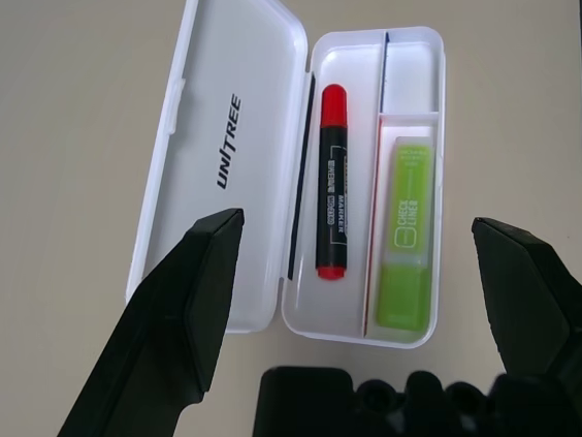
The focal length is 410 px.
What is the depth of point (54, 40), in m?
0.349
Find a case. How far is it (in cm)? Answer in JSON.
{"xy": [237, 146], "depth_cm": 22.5}
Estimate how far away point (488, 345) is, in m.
0.214
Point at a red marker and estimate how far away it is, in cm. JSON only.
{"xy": [331, 205], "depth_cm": 23.9}
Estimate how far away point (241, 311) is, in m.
0.218
